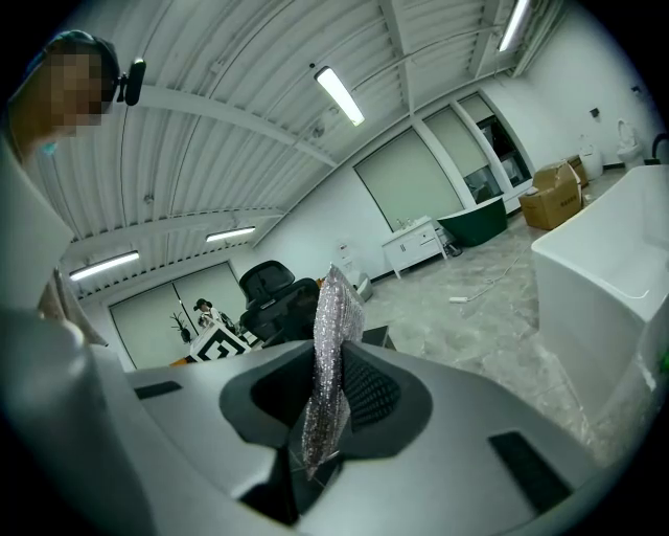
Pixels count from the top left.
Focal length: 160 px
Verify: the spot at [301, 131] has smaller depth from the camera than the spot at [275, 337]. Answer: no
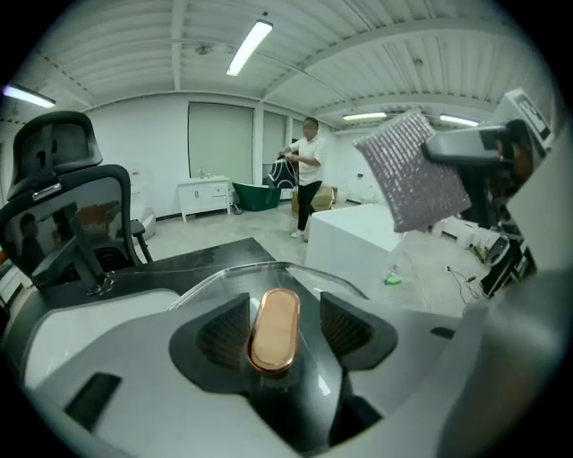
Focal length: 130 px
Verify: the spot at [247, 121] has smaller depth from the camera than the spot at [304, 333]. Answer: no
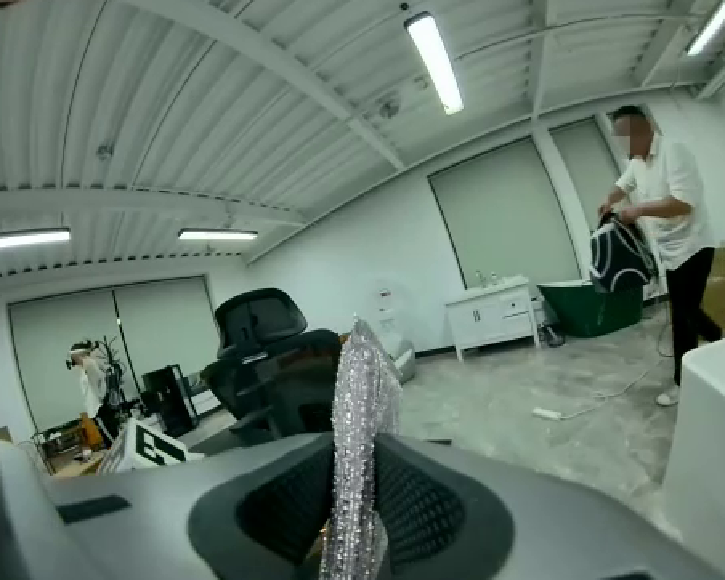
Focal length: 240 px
Verify: the spot at [432, 120] has smaller depth from the camera than the spot at [199, 260]. Answer: yes
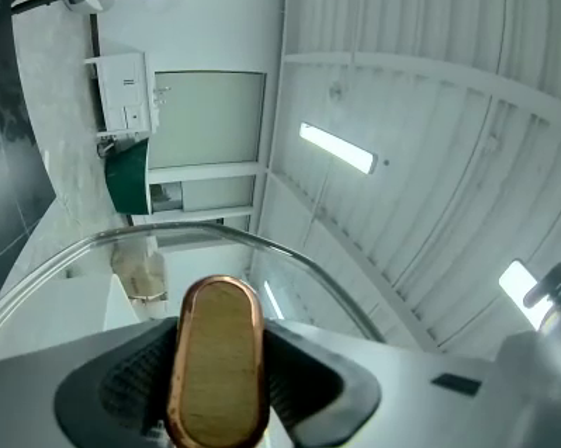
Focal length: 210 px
Verify: the spot at [90, 260] has smaller depth from the camera than the spot at [124, 162]. Answer: yes
